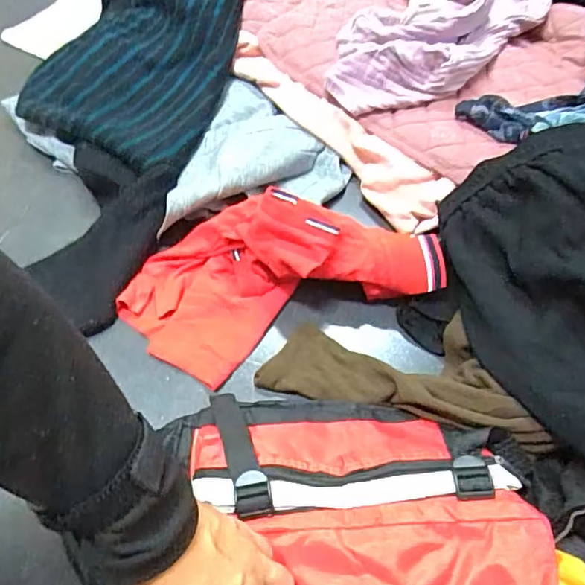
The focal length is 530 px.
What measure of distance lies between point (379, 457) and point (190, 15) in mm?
748

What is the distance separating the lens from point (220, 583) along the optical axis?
1.120 ft

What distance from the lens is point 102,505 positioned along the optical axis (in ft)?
0.971

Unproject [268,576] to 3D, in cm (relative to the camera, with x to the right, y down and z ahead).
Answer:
(-1.7, 19.8, 37.1)

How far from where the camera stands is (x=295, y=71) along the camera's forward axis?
31.84 inches

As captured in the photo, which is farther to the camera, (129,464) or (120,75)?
(120,75)

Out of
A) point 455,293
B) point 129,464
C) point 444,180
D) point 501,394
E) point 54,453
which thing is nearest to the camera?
point 54,453

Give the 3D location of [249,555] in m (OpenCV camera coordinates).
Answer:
(-0.029, 0.180, 0.365)

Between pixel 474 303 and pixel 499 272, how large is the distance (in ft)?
0.134

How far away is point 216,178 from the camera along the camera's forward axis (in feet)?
2.189

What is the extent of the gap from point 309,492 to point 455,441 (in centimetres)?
14.1

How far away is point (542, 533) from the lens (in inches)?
16.46

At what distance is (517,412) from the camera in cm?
49.0

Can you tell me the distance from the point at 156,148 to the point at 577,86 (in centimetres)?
58.2

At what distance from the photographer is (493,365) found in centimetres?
51.8

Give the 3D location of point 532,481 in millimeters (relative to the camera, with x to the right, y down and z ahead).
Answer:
(223, 176, 497)

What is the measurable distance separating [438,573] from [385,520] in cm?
5.4

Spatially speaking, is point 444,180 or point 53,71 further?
point 53,71

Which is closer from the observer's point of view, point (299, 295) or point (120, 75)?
point (299, 295)

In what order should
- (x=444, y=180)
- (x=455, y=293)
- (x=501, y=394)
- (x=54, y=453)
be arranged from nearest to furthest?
1. (x=54, y=453)
2. (x=501, y=394)
3. (x=455, y=293)
4. (x=444, y=180)

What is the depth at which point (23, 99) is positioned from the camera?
771 mm

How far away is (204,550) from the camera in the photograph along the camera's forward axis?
13.43 inches

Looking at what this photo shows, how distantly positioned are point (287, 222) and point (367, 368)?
0.575 ft
